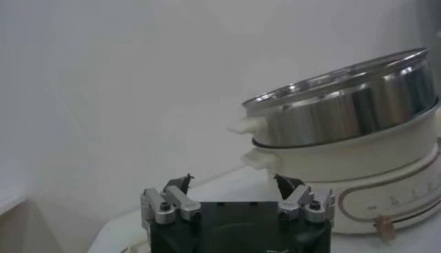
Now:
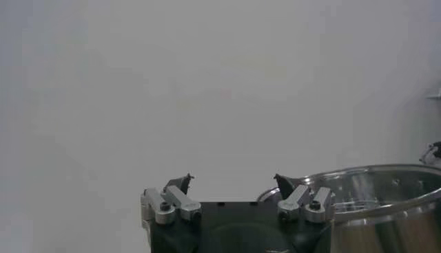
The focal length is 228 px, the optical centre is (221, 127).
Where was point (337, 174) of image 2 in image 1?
[321, 79]
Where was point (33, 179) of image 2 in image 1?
[6, 115]
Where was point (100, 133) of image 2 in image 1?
[70, 61]
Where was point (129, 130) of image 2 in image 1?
[101, 56]
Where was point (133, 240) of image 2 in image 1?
[126, 166]
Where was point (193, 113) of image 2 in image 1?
[169, 33]
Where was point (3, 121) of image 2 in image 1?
out of view
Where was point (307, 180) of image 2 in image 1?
[292, 87]
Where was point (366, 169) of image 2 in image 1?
[350, 69]
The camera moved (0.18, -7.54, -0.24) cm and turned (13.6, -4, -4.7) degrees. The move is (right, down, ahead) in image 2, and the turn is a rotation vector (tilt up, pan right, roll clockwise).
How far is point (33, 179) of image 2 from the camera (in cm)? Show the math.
Match in image 1: (6, 115)
Lens distortion: small
Corrected for the turn = (6, 115) rotated by (-13.6, 4, 4.7) degrees = (32, 152)
Disparity in y = 152 − 179 = -27 px
Pixels from centre = 152 − 127 = 25 px
Depth = (focal length × move down − pixels from centre × move ahead) ÷ disparity = (228 × (-7.54) − 25 × (-0.24)) ÷ (-27) = (-1719.12 − (-6)) ÷ (-27) = -1713.12 ÷ (-27) = 63.4 cm
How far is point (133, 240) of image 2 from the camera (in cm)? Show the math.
Match in image 1: (126, 166)
Lens distortion: small
Corrected for the turn = (126, 166) rotated by (-13.6, 4, 4.7) degrees = (133, 215)
Disparity in y = 215 − 240 = -25 px
Pixels from centre = 215 − 127 = 88 px
Depth = (focal length × move down − pixels from centre × move ahead) ÷ disparity = (228 × (-7.54) − 88 × (-0.24)) ÷ (-25) = (-1719.12 − (-21.12)) ÷ (-25) = -1698 ÷ (-25) = 67.9 cm
